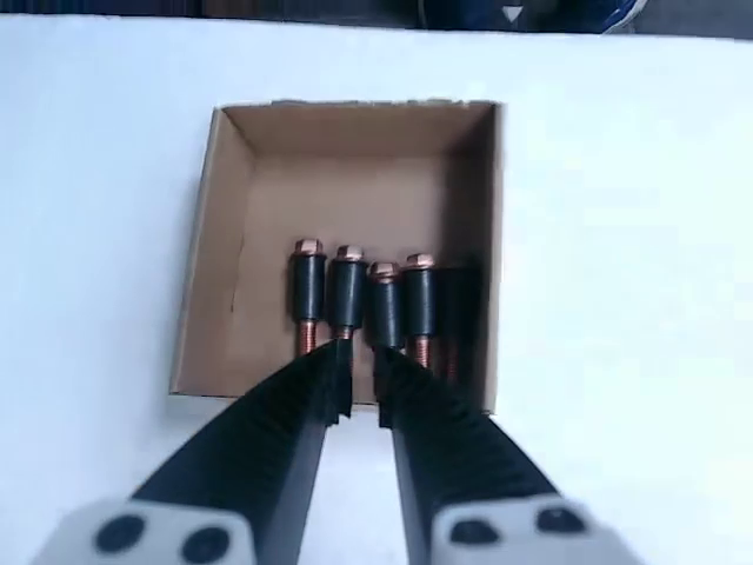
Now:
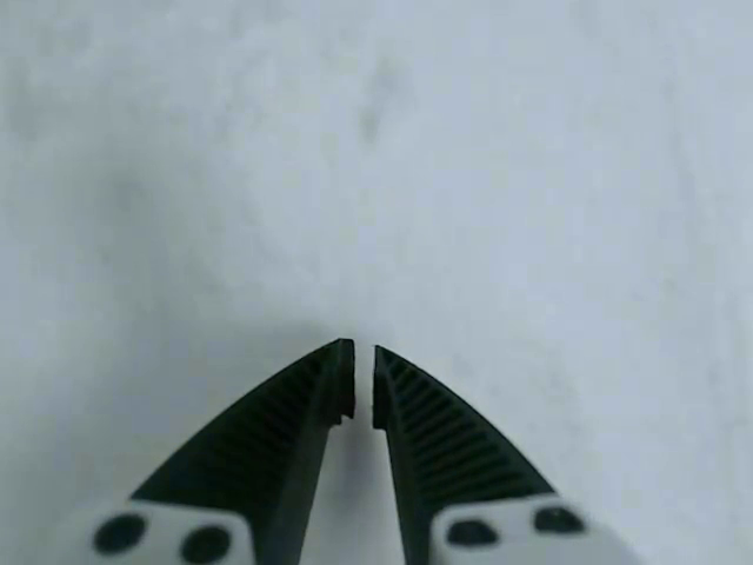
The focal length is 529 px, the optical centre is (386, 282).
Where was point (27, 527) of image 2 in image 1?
out of view
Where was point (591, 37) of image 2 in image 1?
out of view
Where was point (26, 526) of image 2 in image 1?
out of view
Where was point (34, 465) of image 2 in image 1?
out of view
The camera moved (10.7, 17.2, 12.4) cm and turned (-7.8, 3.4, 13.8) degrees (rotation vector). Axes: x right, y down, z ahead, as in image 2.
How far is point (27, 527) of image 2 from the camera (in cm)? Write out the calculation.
In image 1: out of view, so can't triangulate
Depth ≈ 15.3 cm
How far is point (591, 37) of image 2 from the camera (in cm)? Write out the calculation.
In image 1: out of view, so can't triangulate
Depth ≈ 15.8 cm
